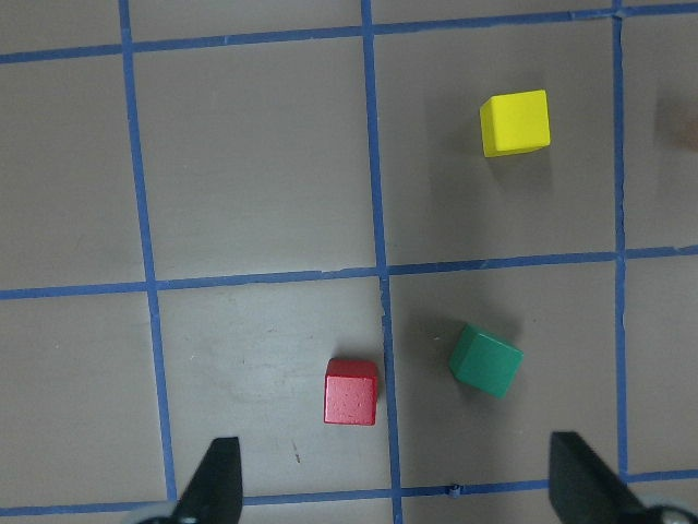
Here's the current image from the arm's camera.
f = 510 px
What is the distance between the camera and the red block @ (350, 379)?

Roughly 0.473 m.

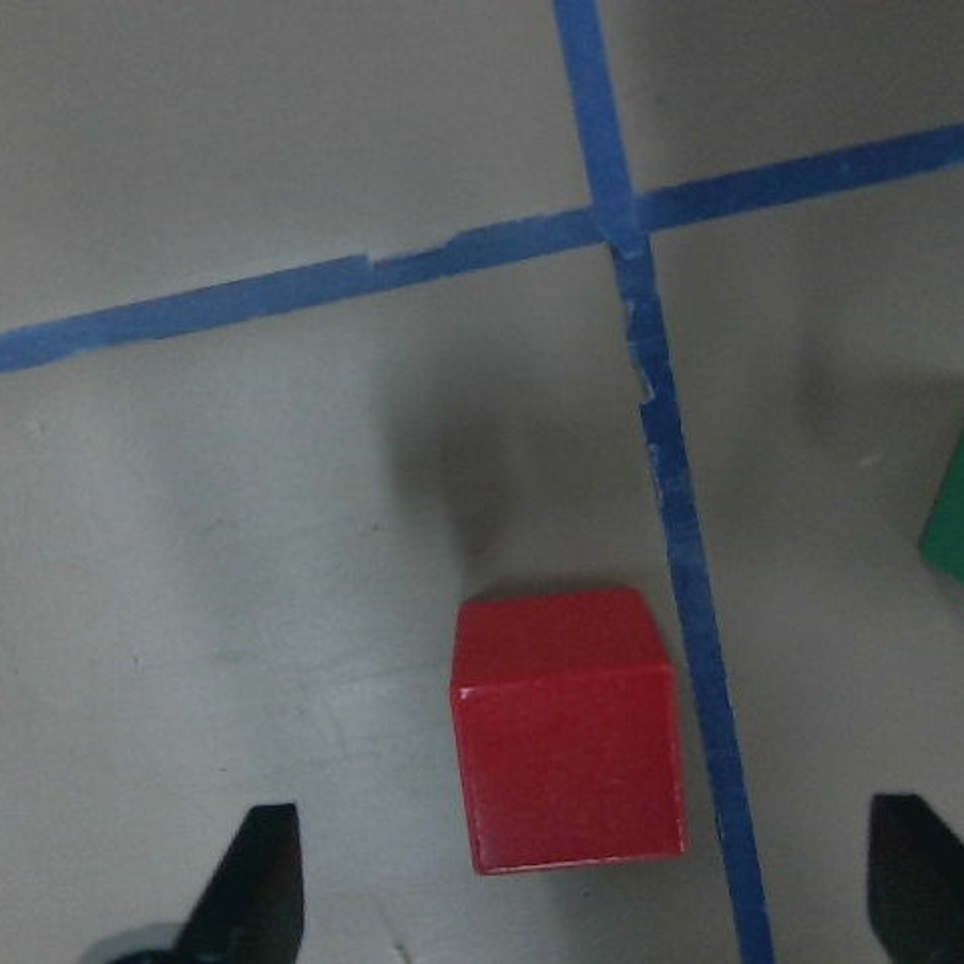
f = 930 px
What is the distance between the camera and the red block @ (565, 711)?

Roughly 0.202 m.

